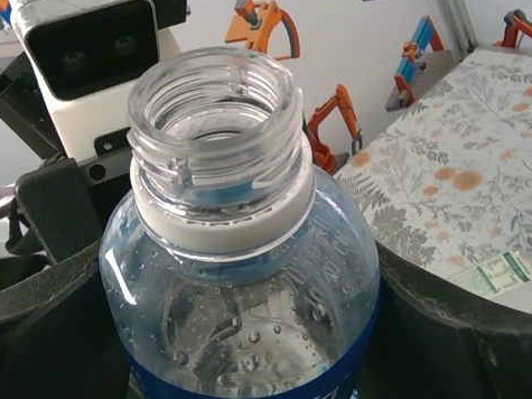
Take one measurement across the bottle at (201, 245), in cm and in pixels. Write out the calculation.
Actual size ≈ 6.2 cm
Edge pixels: (102, 245), (374, 245)
Size in pixels = 374 - 102 = 272 px
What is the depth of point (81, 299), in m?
0.09
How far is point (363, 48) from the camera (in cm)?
86.3
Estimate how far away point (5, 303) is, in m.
0.08
